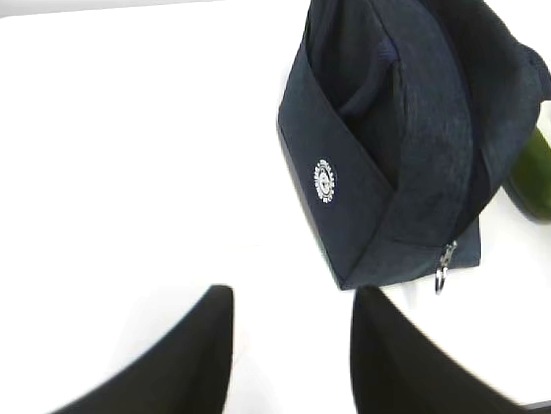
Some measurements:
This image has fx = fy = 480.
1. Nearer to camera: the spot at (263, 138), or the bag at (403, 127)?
bag at (403, 127)
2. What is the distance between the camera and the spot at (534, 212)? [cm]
41.7
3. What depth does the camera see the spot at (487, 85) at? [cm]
28.2
